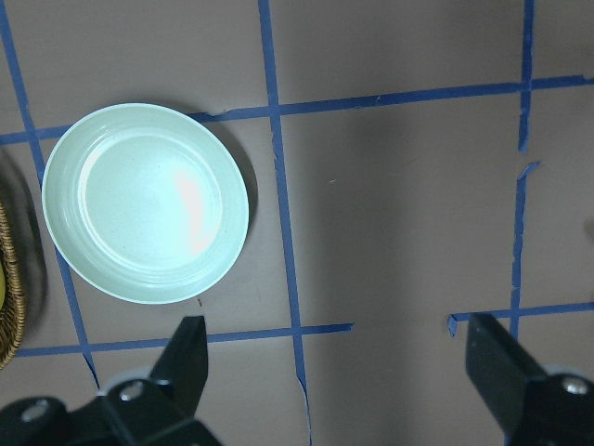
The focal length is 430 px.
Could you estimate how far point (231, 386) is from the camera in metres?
0.496

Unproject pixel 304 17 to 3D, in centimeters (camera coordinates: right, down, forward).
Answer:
(0.0, -18.3, 39.0)

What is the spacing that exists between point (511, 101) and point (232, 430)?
469 mm

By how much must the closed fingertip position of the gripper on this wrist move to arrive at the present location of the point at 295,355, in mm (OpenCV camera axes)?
(-21, 111, 326)

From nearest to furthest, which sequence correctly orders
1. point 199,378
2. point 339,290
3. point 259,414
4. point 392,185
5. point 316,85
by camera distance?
point 199,378 < point 316,85 < point 392,185 < point 339,290 < point 259,414

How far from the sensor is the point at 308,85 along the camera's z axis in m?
0.405

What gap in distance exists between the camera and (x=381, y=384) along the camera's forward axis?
496 mm

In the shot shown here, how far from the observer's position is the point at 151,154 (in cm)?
41.8

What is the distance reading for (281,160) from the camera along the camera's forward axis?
1.393ft

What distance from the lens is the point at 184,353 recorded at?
120mm

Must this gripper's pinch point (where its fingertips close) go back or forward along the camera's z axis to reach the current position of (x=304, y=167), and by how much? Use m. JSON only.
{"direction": "forward", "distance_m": 0.268}

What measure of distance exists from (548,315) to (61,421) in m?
0.498

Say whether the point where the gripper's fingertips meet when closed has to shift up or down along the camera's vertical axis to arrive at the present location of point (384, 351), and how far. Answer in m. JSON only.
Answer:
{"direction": "down", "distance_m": 0.107}

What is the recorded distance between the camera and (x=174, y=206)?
17.02 inches

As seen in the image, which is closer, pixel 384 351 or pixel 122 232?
pixel 122 232

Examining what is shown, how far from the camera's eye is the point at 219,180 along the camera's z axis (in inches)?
16.54

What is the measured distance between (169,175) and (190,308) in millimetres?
146

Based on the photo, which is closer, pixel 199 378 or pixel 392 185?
pixel 199 378

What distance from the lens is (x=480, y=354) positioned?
13.4 centimetres

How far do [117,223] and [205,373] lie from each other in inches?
13.11

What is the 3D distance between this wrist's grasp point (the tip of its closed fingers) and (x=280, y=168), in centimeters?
28.5

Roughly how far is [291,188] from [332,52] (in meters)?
0.132

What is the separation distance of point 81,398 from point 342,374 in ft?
0.993

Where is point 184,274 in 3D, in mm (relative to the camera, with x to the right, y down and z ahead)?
(-123, 55, 446)

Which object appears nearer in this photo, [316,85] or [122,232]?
[316,85]

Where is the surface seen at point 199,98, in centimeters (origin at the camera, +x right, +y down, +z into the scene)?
(-9.9, -11.5, 40.9)

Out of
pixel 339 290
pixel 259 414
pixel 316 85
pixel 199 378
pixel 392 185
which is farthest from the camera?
pixel 259 414
